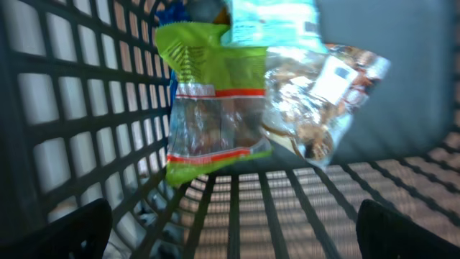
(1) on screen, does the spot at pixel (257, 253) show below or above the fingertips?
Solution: Below.
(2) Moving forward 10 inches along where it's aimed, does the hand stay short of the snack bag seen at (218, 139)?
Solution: No.
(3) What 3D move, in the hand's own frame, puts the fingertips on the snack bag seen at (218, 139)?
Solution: Left by 0.5 inches, down by 2.0 inches, forward by 6.3 inches.
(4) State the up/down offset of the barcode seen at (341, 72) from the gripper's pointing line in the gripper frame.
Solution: Up by 0.4 inches.
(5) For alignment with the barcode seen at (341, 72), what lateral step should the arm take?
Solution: Right by 5.4 inches.
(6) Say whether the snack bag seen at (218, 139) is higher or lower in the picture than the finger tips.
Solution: Higher.
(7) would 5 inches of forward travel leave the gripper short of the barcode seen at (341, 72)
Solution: Yes.
